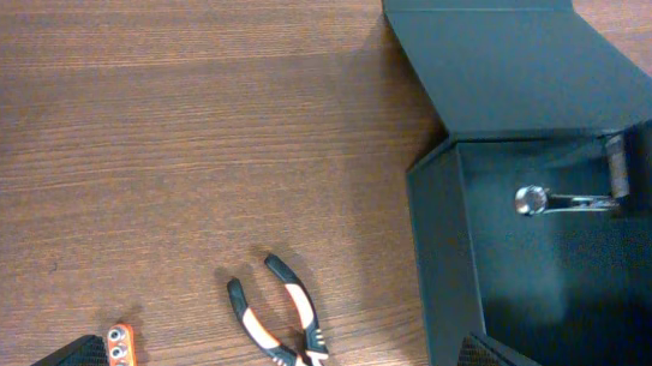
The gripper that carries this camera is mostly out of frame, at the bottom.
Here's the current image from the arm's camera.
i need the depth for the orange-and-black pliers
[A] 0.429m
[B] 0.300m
B
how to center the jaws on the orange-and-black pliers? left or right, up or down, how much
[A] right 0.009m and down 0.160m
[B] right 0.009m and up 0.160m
A
